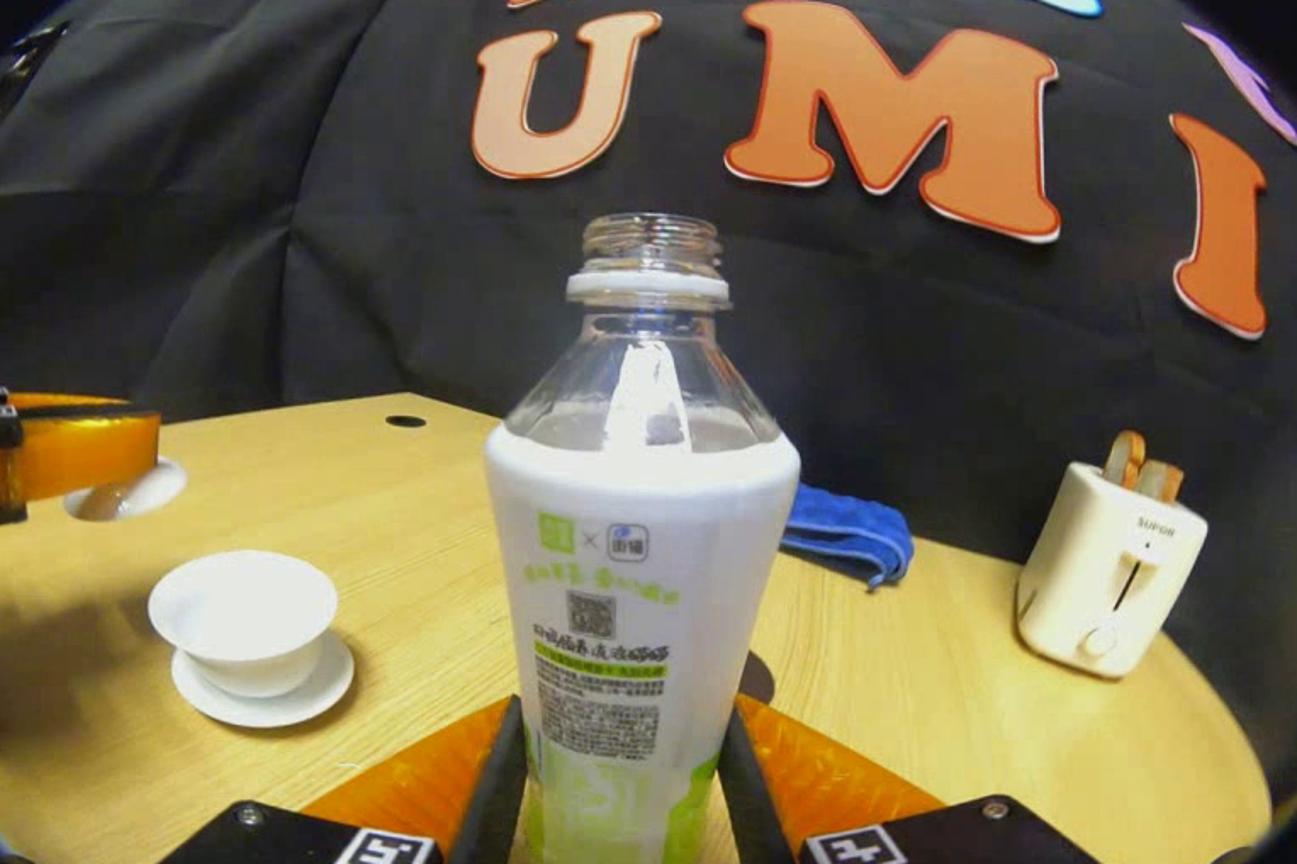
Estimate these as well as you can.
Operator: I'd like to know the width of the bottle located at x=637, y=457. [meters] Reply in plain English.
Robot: To grasp the bottle located at x=637, y=457, the gripper must open about 0.048 meters.
